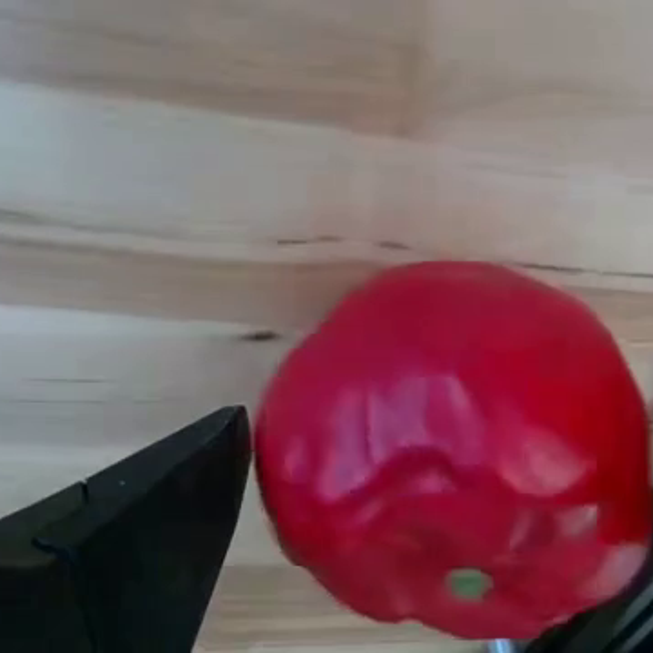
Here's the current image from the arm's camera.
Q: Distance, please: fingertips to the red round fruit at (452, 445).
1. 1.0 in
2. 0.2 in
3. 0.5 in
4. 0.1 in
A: 1
